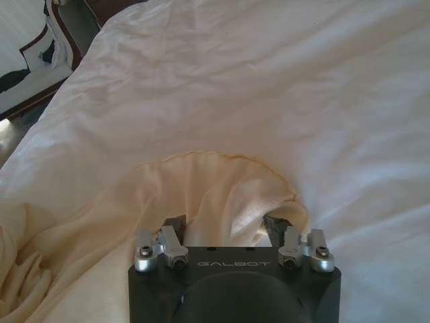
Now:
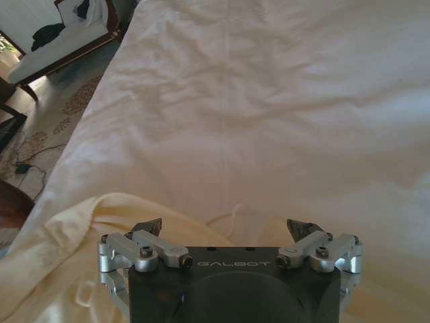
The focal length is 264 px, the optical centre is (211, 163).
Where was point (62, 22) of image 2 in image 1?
[27, 68]
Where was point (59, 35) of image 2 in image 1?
[24, 79]
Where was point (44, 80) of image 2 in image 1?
[7, 124]
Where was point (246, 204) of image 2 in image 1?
[167, 139]
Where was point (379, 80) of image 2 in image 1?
[267, 43]
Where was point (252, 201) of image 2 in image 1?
[172, 136]
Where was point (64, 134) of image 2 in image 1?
hidden
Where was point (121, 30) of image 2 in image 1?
hidden
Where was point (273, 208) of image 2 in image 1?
[187, 136]
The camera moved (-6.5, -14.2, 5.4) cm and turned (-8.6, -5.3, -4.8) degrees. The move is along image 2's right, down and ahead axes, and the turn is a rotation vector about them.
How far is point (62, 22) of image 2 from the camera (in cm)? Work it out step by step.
Match in image 1: (27, 68)
Lens distortion: small
Corrected for the turn = (27, 68) rotated by (8.6, 5.3, 4.8) degrees = (60, 13)
Shift in y = 13 - 22 = -9 px, too small to triangulate
Depth by eye ≈ 322.6 cm
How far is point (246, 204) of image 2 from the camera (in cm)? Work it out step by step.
Match in image 1: (167, 139)
Lens distortion: small
Corrected for the turn = (167, 139) rotated by (8.6, 5.3, 4.8) degrees = (195, 96)
Shift in y = 96 - 204 = -108 px
Pixels from centre = 96 - 163 = -67 px
Depth = (focal length × move down - pixels from centre × move ahead) / shift = (264 × (-14.2) - (-67) × 5.4) / (-108) = (-3748.8 - (-361.8)) / (-108) = -3387 / (-108) = 31.4 cm
